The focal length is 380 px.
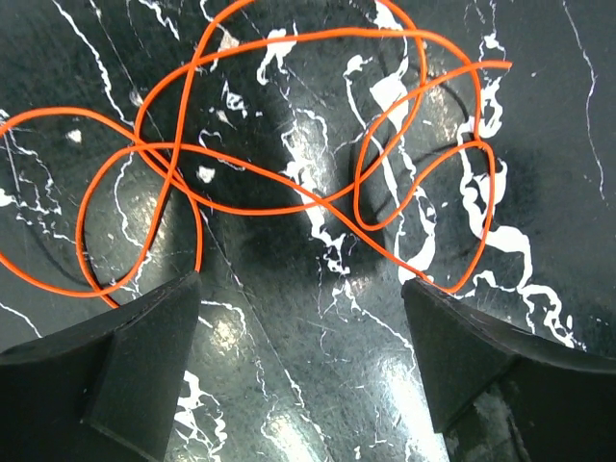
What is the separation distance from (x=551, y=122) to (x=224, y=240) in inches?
5.89

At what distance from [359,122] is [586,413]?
0.399 ft

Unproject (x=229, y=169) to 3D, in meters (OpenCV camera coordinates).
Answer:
(-0.032, -0.026, 0.149)

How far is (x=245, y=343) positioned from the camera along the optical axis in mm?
173

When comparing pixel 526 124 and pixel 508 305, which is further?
pixel 508 305

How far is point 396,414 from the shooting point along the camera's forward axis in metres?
0.20

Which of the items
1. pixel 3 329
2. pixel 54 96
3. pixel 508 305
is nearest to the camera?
pixel 54 96

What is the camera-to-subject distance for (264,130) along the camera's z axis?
14.6 cm

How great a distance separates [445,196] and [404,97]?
1.99 inches

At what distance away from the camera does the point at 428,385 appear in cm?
11.8

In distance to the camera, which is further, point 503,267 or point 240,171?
point 503,267

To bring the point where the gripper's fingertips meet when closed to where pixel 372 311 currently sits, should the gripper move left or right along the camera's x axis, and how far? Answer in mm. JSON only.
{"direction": "right", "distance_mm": 32}

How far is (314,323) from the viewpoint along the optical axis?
175 millimetres

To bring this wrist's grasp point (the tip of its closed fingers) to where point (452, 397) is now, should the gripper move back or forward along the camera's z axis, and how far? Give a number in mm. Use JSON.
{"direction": "back", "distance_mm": 51}

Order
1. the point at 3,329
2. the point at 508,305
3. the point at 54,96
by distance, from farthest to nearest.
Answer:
the point at 508,305 > the point at 3,329 > the point at 54,96

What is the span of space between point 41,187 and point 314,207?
0.346 feet

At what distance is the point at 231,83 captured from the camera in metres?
0.14

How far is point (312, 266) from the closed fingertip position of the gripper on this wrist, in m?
0.02

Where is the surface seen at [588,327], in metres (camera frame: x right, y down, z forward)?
(0.149, 0.050, 0.198)

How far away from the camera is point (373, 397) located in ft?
0.63

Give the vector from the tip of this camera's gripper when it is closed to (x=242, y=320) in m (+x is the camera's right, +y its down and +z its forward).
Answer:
(-0.028, 0.020, 0.020)

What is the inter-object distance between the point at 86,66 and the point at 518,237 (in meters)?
0.19

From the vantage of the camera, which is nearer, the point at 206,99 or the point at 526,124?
the point at 206,99

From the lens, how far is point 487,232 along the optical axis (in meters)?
0.17

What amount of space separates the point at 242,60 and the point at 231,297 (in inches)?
3.81

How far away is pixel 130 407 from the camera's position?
0.296ft

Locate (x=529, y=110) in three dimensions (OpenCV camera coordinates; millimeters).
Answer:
(94, -53, 159)
